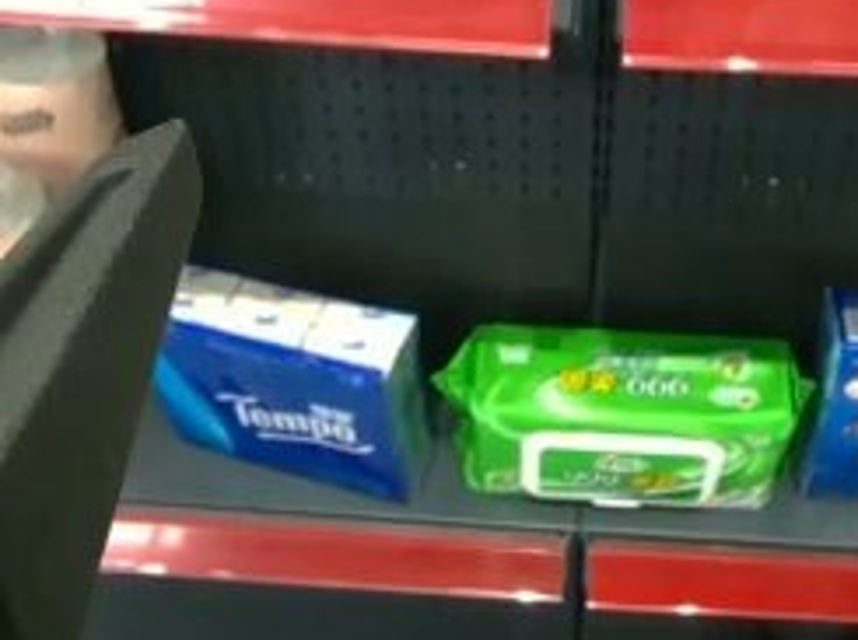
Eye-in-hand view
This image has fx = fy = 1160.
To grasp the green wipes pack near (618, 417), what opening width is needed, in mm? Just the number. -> 96
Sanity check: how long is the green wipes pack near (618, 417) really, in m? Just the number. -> 0.18
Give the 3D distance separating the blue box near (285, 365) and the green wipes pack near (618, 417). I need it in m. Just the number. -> 0.18
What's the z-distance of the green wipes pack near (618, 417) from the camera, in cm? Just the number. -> 62
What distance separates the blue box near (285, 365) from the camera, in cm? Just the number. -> 59
